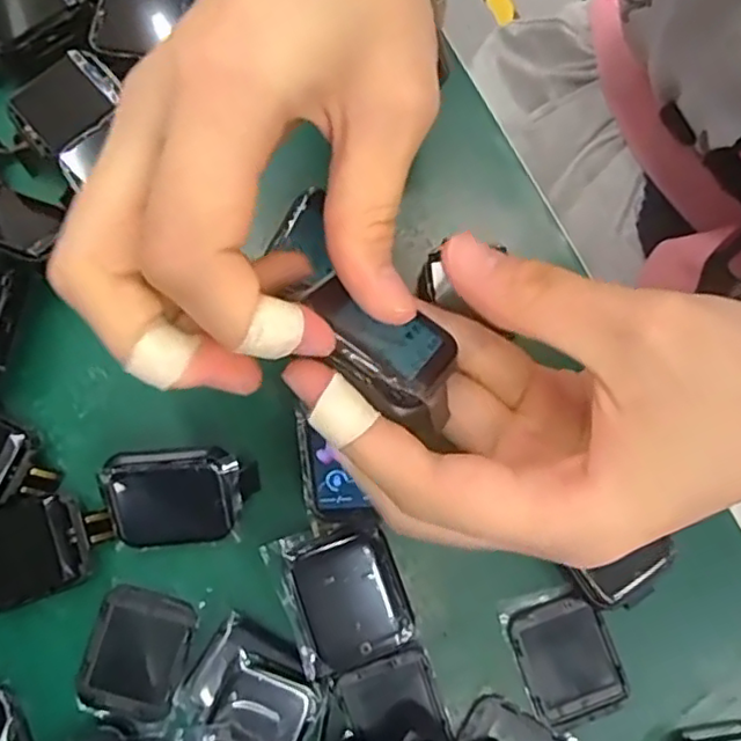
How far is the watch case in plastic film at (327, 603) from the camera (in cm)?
23.6
